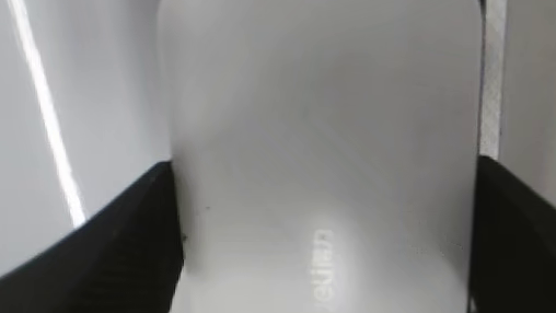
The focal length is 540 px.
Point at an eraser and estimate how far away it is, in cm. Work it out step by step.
Pixel: (321, 157)
Edges: (172, 154), (476, 154)
Size in the image = 476 − 172 = 304 px
True size ≈ 5.9 cm
Depth = focal length × true size ÷ size in the image = 540 × 5.9 ÷ 304 = 10.5 cm
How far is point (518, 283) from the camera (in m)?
0.092
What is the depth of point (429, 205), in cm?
10.6
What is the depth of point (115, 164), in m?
0.156
